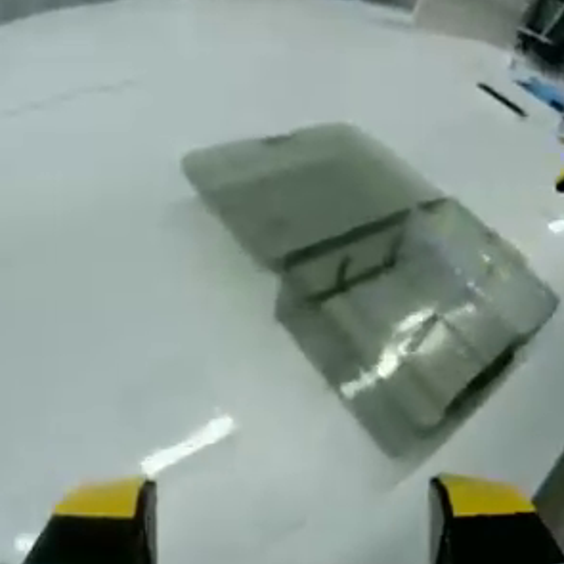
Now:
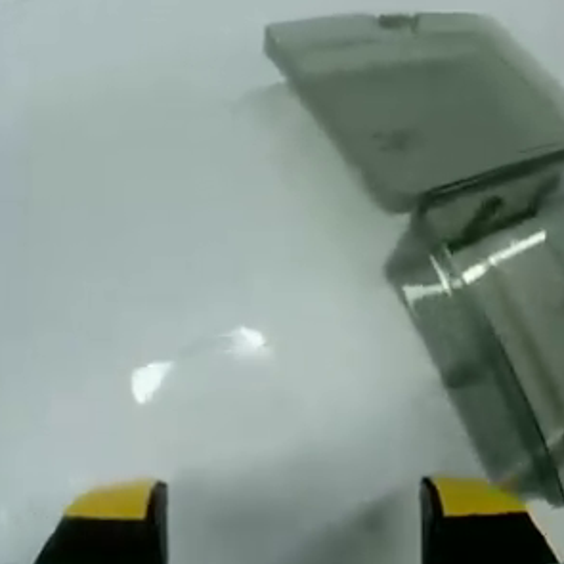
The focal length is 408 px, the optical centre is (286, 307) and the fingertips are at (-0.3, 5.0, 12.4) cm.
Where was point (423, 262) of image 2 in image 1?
[299, 306]
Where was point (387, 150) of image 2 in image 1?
[269, 232]
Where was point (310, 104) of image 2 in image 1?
[215, 209]
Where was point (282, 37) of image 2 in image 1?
[193, 163]
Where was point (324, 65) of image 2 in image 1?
[224, 180]
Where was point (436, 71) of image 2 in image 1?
[308, 172]
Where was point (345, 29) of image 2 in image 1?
[240, 151]
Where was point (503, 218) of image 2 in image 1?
[364, 270]
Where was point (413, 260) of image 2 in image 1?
[292, 306]
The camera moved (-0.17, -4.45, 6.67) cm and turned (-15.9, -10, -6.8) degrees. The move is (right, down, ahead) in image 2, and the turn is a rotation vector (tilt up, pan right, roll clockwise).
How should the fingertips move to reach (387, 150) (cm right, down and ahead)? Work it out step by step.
Match in image 1: (269, 232)
Lens distortion: too large to triangulate
Depth by eye ≈ 15.2 cm
Right of the camera ≈ 4.0 cm
Down from the camera ≈ -6.3 cm
Offset = (right, down, depth) - fingertips = (4.0, -6.3, 15.2) - (-0.3, 5.0, 12.4) = (4.3, -11.3, 2.8) cm
If I closed now, would that point be between the fingertips? no
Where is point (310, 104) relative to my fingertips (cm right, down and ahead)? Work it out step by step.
Match in image 1: (215, 209)
Lens distortion: too large to triangulate
Depth by eye ≈ 15.4 cm
Right of the camera ≈ 1.0 cm
Down from the camera ≈ -8.4 cm
Offset = (right, down, depth) - fingertips = (1.0, -8.4, 15.4) - (-0.3, 5.0, 12.4) = (1.3, -13.4, 3.0) cm
If I closed now, would that point be between the fingertips? no
